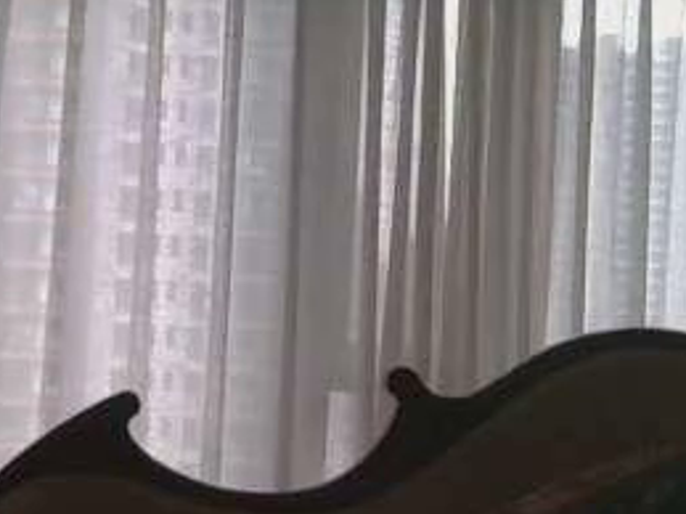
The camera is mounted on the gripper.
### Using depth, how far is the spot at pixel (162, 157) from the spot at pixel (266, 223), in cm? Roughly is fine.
31 centimeters

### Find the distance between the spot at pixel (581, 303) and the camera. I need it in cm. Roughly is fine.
286 centimeters

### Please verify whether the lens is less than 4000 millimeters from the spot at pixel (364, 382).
yep

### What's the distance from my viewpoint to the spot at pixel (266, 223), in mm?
2672 millimeters

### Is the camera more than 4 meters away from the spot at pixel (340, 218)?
nope

